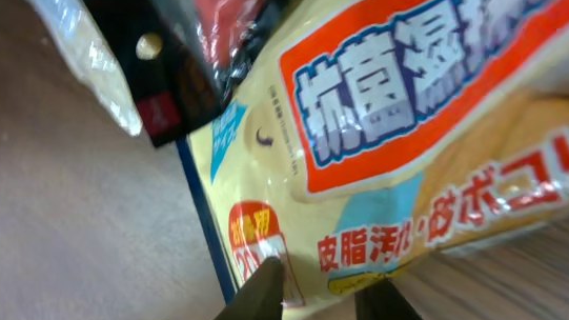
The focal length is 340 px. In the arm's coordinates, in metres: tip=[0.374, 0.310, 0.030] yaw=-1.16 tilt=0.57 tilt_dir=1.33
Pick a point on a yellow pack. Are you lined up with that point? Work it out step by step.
Yellow pack: at (426, 140)
Where the gripper would land: (317, 274)
Gap right in the image ~ 0.027 m
Gap up in the image ~ 0.037 m
Image right, in the arm's axes = (cos(yaw), sin(yaw)) = (cos(-1.16), sin(-1.16)) = (0.399, -0.917)
Image up, in the arm's axes = (-sin(yaw), cos(yaw)) = (0.917, 0.399)
Move = gap right * image right + gap up * image up = 0.027 * (0.399, -0.917) + 0.037 * (0.917, 0.399) = (0.045, -0.010) m
Goal = tip + move = (0.374, 0.310) + (0.045, -0.010) = (0.419, 0.300) m
Distance to move = sqrt(0.045**2 + (-0.010)**2) = 0.046 m
Lined up (within 0.02 m)? 0.046 >= 0.02, so no
